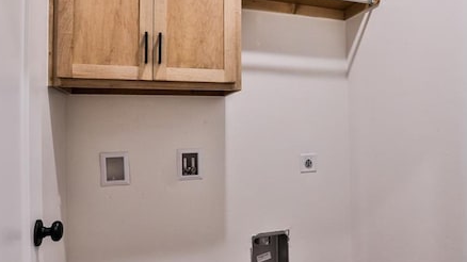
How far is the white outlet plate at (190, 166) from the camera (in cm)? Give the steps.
Edges: (189, 149), (189, 179)
Actual size ~ 17.1 cm
Size in the image = 179 - 149 = 30 px
Focal length ~ 310 px
Depth = focal length * actual size / size in the image = 310 * 17.1 / 30 = 176.7 cm
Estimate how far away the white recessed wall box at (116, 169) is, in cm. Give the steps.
Edges: (114, 152), (114, 185)
Actual size ~ 17.7 cm
Size in the image = 185 - 152 = 33 px
Depth = focal length * actual size / size in the image = 310 * 17.7 / 33 = 166.3 cm
